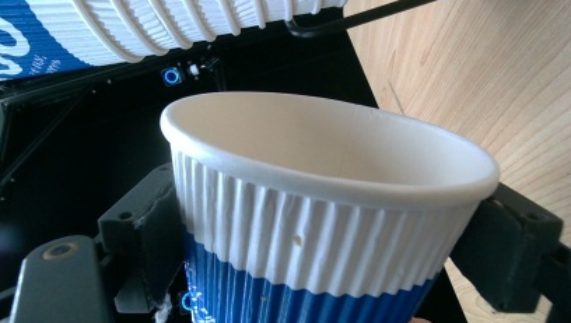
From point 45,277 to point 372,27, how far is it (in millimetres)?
440

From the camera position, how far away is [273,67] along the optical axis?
1312 millimetres

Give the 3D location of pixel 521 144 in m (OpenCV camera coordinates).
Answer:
(0.153, -0.011, 0.195)

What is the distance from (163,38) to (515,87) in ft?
0.690

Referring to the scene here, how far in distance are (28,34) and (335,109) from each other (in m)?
0.150

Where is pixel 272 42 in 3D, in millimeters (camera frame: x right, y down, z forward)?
(-59, -529, 1347)

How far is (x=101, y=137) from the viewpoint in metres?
1.330

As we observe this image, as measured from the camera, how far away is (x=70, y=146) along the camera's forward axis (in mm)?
1319

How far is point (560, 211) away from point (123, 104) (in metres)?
1.521

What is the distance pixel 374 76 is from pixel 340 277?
447mm

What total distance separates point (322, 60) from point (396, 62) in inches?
38.69

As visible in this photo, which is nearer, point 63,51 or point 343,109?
point 343,109

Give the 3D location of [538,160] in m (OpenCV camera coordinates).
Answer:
(0.155, -0.001, 0.184)

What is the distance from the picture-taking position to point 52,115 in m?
1.357

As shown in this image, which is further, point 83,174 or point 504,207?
point 83,174

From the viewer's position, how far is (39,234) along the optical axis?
1.212 m

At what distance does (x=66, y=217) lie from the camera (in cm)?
123.0

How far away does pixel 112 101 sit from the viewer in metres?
1.381

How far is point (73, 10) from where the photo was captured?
0.136 meters

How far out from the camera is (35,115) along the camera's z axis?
1359 millimetres

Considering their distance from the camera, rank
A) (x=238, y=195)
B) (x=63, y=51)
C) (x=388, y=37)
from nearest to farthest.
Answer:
(x=238, y=195), (x=63, y=51), (x=388, y=37)

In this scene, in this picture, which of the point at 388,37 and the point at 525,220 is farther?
the point at 388,37

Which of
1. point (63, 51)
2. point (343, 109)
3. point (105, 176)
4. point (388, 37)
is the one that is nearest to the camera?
point (343, 109)
